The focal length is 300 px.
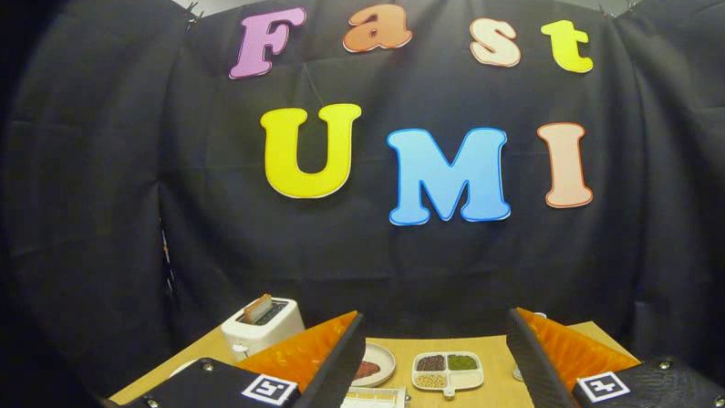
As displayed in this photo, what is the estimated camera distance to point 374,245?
837 mm

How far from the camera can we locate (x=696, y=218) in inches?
16.71

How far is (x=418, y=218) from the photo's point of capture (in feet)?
2.694

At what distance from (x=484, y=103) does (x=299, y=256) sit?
76.0cm

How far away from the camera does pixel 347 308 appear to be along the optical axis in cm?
84.5

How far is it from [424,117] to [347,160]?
0.264m

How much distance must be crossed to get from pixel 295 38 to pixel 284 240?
78.0 cm

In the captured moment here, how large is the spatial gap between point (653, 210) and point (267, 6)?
1663mm

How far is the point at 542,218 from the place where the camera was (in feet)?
2.490

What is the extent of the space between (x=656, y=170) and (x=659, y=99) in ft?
0.967

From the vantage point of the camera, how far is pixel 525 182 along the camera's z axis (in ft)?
2.534

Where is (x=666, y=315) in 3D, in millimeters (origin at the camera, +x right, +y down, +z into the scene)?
(863, 410, 474)

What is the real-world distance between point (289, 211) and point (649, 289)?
45.86 inches

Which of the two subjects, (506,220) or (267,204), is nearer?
(506,220)

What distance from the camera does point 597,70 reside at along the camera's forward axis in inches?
28.42

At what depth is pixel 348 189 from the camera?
850mm

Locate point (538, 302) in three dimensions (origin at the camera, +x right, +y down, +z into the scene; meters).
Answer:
(0.517, 0.357, 0.751)

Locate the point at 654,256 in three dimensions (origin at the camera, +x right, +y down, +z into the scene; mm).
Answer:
(872, 199, 574)

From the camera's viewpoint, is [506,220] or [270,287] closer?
[506,220]

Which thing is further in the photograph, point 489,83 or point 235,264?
point 235,264

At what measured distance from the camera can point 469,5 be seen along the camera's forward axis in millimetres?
814
